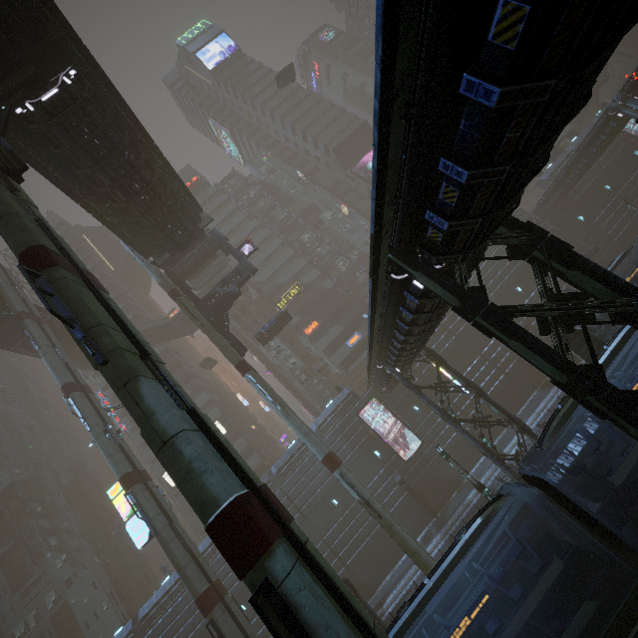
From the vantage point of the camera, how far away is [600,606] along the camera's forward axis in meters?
9.13

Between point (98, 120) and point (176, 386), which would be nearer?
point (176, 386)

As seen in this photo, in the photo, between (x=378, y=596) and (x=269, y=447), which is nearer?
(x=378, y=596)

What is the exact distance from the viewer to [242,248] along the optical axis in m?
29.1

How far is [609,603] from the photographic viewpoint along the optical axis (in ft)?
29.5

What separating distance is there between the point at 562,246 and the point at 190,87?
96231 mm

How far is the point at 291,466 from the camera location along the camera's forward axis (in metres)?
32.8

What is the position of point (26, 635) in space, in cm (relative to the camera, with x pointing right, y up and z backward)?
(-3944, -4266, -4300)

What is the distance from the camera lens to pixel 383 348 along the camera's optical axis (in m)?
17.6

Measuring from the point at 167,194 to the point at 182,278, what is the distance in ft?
38.1

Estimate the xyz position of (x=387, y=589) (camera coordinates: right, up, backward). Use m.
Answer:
(5.62, -22.27, -26.25)

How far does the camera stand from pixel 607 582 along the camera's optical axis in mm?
9484

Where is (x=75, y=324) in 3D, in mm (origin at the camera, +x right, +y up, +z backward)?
(-5787, -130, -7574)

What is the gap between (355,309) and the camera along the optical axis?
4756 centimetres

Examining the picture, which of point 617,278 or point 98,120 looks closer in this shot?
point 617,278

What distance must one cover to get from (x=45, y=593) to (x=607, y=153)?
94.8 meters

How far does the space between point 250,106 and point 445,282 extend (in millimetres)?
74312

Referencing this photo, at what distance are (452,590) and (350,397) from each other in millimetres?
18559

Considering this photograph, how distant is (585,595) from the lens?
27.9 ft

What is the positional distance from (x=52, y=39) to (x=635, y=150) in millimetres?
57871

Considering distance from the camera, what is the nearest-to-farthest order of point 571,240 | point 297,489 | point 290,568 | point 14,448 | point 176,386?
point 290,568, point 176,386, point 297,489, point 571,240, point 14,448

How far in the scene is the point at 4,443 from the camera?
169 feet

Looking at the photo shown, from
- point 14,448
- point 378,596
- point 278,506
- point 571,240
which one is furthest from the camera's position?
point 14,448
